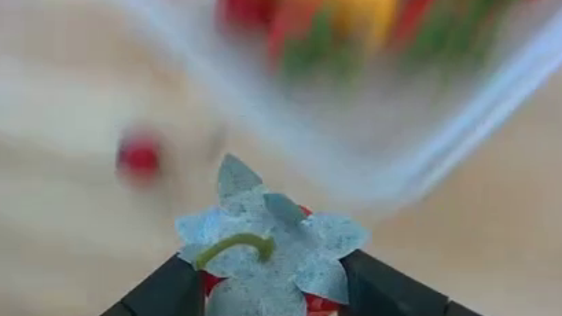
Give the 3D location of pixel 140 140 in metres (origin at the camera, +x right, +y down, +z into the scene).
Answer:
(-0.070, -0.008, 0.219)

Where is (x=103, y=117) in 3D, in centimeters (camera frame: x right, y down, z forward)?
(-9.7, -2.2, 23.9)

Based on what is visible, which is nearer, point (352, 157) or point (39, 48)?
point (352, 157)

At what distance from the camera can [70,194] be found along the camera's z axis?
9.69 inches

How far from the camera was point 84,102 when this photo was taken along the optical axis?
241 mm

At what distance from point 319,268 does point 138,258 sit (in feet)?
0.55

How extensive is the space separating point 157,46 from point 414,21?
0.12 meters

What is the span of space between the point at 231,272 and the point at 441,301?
0.04 metres

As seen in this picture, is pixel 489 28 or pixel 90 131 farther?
pixel 90 131

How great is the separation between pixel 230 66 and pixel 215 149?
4.1 centimetres

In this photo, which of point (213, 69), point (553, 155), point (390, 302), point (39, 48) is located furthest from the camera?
point (39, 48)

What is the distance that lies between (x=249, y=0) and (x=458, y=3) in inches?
3.27

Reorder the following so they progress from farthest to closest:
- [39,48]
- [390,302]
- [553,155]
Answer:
[39,48] → [553,155] → [390,302]

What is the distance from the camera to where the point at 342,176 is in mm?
210

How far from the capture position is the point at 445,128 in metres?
0.20

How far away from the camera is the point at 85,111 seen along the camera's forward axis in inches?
9.49

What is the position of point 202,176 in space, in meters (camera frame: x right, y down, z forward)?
(-0.040, 0.010, 0.226)

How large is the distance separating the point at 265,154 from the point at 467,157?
0.09 m

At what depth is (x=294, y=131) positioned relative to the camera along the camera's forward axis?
0.702 ft

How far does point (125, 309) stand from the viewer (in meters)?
0.07

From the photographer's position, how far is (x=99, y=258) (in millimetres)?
244

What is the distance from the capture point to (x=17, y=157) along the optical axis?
25.5 centimetres
